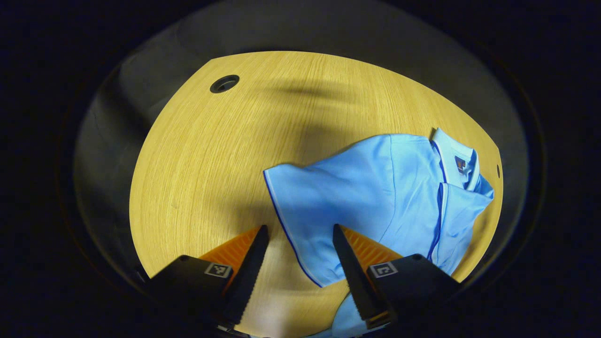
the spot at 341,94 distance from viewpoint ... 18.3 cm
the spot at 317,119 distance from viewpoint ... 17.2 cm
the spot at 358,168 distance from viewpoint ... 15.2 cm
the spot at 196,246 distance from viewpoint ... 13.7 cm
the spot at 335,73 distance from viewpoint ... 19.6 cm
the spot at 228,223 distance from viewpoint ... 14.6 cm
